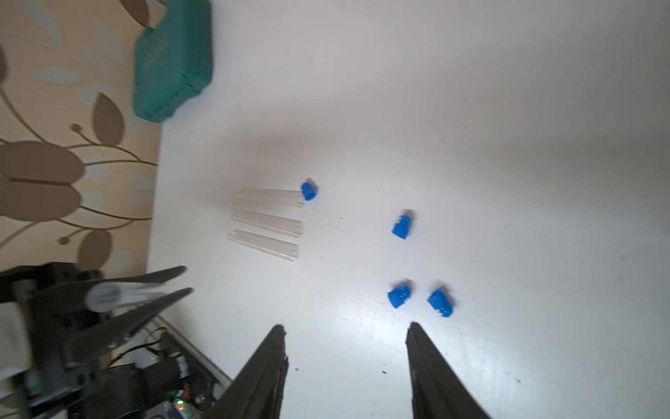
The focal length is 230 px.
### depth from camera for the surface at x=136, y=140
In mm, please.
588 mm

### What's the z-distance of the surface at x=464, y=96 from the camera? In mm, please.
221 mm

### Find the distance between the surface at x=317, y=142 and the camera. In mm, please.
312 mm

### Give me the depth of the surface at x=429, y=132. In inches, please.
9.3 in

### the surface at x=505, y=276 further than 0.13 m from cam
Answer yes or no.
yes

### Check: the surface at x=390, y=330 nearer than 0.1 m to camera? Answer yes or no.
no

